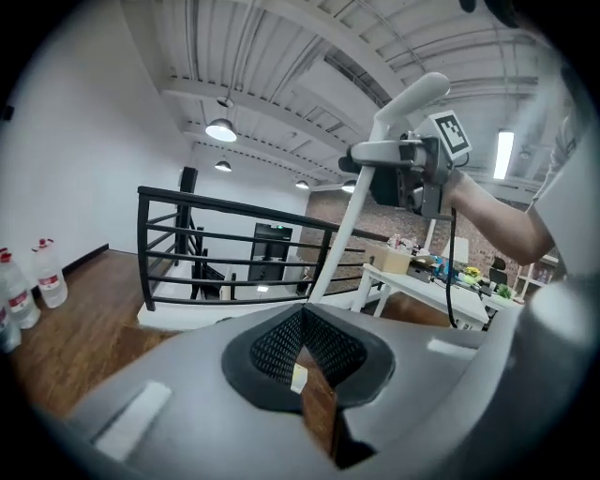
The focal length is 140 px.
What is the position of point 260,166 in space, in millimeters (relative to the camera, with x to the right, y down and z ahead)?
(-1786, -3101, 5799)

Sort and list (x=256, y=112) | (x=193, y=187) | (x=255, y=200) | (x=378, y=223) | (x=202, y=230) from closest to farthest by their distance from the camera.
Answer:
(x=193, y=187) → (x=256, y=112) → (x=202, y=230) → (x=378, y=223) → (x=255, y=200)

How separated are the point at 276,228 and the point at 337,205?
3.258 m

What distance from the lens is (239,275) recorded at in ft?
19.867

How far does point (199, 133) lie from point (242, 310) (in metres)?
4.751

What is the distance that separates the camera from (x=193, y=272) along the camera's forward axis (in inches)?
121.38

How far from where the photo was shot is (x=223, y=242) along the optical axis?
5681mm

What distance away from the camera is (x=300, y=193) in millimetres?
7080

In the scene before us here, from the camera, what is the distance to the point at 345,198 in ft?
17.608

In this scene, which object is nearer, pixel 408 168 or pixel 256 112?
pixel 408 168

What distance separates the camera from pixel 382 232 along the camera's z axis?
153.79 inches

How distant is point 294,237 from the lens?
785.6 cm

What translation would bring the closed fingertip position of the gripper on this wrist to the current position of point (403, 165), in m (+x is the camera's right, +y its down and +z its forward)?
(0.118, -0.140, 0.031)

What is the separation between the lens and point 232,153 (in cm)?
507.9

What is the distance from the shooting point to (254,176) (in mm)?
5795

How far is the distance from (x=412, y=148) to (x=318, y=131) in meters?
3.398

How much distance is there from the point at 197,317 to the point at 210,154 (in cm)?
612.9

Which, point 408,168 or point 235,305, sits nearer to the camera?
point 408,168

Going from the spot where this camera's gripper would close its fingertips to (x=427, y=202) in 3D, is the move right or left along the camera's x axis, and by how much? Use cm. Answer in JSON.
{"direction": "right", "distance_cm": 17.0}

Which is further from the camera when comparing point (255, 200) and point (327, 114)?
point (255, 200)

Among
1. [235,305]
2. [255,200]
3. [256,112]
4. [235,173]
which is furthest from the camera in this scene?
[255,200]

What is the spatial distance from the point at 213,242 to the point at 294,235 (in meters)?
4.141

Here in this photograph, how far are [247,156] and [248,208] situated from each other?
19.264ft

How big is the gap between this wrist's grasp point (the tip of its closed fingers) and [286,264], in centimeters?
109.5

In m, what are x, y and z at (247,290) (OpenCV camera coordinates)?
(-2.632, 2.671, 6.501)

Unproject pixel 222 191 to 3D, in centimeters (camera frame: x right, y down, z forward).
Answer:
(-319.9, -183.2, 527.5)

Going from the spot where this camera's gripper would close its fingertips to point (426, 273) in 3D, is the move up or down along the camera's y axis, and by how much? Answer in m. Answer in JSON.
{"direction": "down", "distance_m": 0.194}
